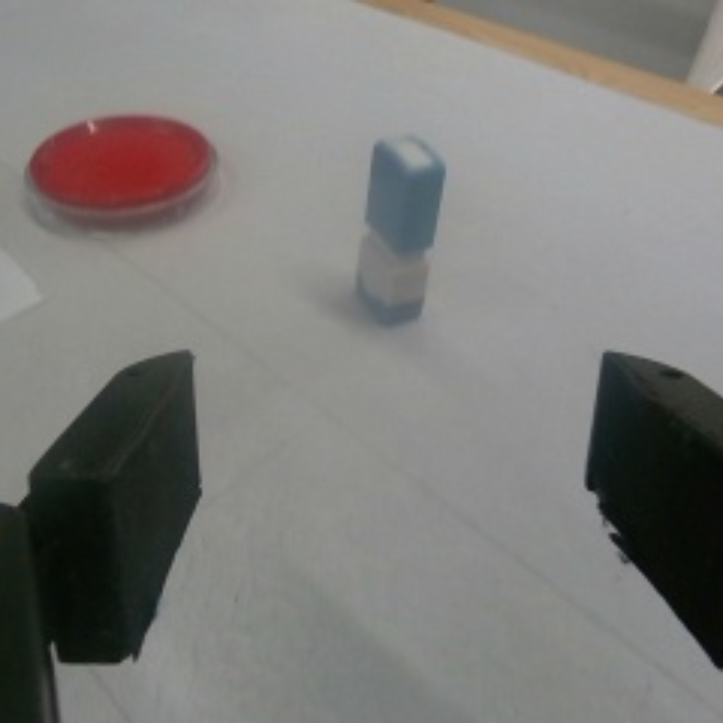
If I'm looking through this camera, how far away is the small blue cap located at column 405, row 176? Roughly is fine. 19 centimeters
